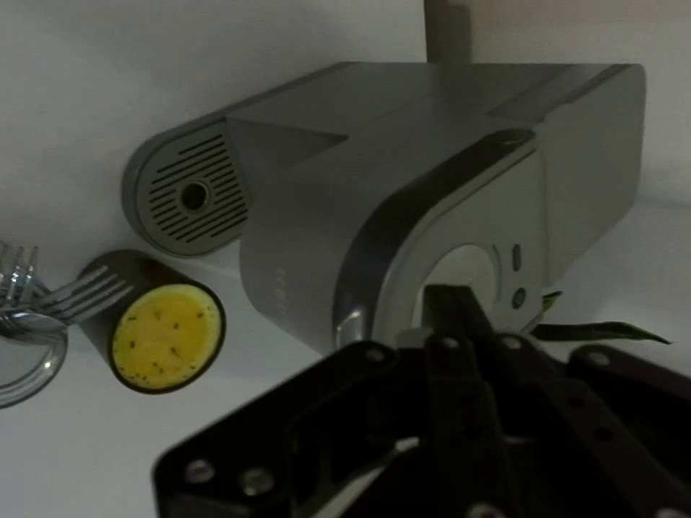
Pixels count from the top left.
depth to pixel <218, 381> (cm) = 56
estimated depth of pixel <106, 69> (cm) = 41
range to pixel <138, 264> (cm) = 43
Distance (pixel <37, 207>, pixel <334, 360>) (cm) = 37
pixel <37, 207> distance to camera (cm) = 41
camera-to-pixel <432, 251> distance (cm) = 23
